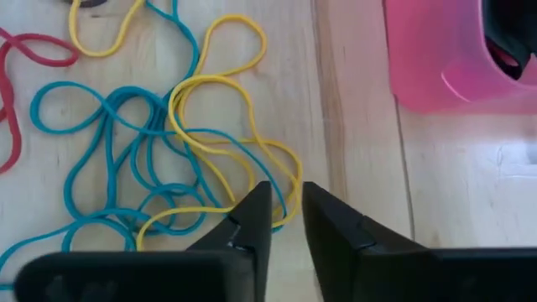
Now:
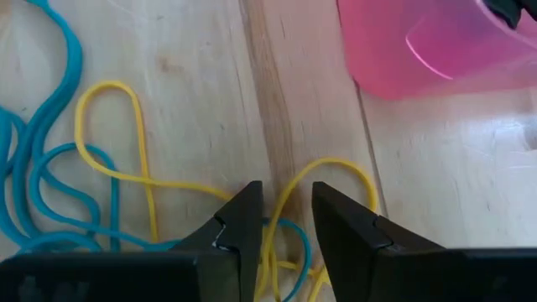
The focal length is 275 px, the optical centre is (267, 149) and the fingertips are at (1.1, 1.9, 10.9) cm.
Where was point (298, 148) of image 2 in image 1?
[348, 144]
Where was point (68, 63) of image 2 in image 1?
[192, 61]
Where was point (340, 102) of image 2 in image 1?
[382, 112]
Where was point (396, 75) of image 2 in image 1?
[429, 96]
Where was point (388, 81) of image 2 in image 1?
[422, 99]
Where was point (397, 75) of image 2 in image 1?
[430, 96]
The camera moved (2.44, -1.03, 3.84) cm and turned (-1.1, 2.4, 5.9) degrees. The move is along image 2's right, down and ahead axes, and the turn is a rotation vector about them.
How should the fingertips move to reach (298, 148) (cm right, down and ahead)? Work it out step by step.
Match in image 1: (348, 144)
Lens distortion: small
Corrected for the turn = (348, 144) rotated by (1.1, -2.4, -5.9) degrees = (335, 131)
Disparity in x = 335 - 298 = 37 px
Pixels from centre = 335 - 267 = 68 px
Depth = (focal length * move right - pixels from centre * move ahead) / disparity = (275 * 2.44 - 68 * 3.84) / 37 = (671 - 261.12) / 37 = 409.88 / 37 = 11.1 cm
Right of the camera = (x - centre x) * depth / focal length = (298 - 267) * 11.1 / 275 = 1.3 cm
Down from the camera = (y - centre y) * depth / focal length = (148 - 149) * 11.1 / 275 = 0.0 cm
From the fingertips = (right, down, depth) - fingertips = (1.3, 0.0, 11.1) - (1.1, 1.9, 10.9) = (0.2, -1.9, 0.2) cm
Between the fingers? maybe
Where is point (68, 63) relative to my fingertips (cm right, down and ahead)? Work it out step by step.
Match in image 1: (192, 61)
Lens distortion: small
Corrected for the turn = (192, 61) rotated by (1.1, -2.4, -5.9) degrees = (170, 63)
Disparity in x = 170 - 68 = 102 px
Pixels from centre = 170 - 267 = -97 px
Depth = (focal length * move right - pixels from centre * move ahead) / disparity = (275 * 2.44 - (-97) * 3.84) / 102 = (671 - (-372.48)) / 102 = 1043.48 / 102 = 10.2 cm
Right of the camera = (x - centre x) * depth / focal length = (68 - 267) * 10.2 / 275 = -7.4 cm
Down from the camera = (y - centre y) * depth / focal length = (63 - 149) * 10.2 / 275 = -3.2 cm
From the fingertips = (right, down, depth) - fingertips = (-7.4, -3.2, 10.2) - (1.1, 1.9, 10.9) = (-8.5, -5.1, -0.7) cm
Between the fingers? no
